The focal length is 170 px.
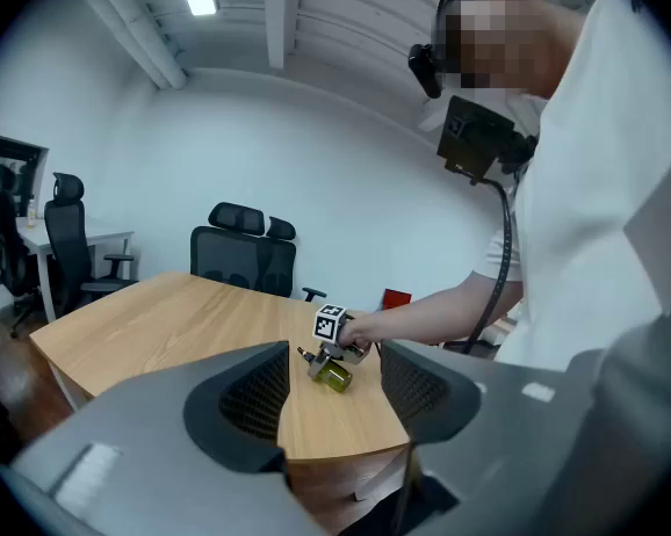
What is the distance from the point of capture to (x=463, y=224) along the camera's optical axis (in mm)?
1724

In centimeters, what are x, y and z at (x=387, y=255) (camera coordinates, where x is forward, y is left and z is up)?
(155.4, -47.0, 11.0)

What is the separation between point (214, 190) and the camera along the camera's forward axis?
42.56 inches

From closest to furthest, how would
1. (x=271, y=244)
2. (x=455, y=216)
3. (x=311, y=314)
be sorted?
(x=311, y=314)
(x=271, y=244)
(x=455, y=216)

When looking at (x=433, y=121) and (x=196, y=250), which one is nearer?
(x=196, y=250)

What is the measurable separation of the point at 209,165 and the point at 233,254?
78.1 cm

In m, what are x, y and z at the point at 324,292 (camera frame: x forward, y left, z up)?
(1.484, 0.094, -0.213)

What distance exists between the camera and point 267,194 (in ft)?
3.903

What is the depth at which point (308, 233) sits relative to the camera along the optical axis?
4.382 ft

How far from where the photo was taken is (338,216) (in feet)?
4.460

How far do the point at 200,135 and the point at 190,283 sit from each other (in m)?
1.163

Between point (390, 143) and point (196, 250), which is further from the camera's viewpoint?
point (390, 143)

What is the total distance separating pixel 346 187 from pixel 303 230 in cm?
48.7

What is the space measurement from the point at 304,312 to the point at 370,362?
36.2 cm

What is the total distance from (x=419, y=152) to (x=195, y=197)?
1.969 meters

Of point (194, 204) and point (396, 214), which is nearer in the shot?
point (194, 204)

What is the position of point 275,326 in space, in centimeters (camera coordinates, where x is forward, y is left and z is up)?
(57.5, 20.5, -20.2)

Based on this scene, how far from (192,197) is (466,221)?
2.685 m

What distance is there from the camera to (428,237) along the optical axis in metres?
1.628

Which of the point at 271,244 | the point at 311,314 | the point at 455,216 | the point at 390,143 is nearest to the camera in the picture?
the point at 311,314

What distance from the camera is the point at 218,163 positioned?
3.402 ft

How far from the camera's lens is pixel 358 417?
293mm

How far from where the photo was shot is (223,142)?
100.3 centimetres
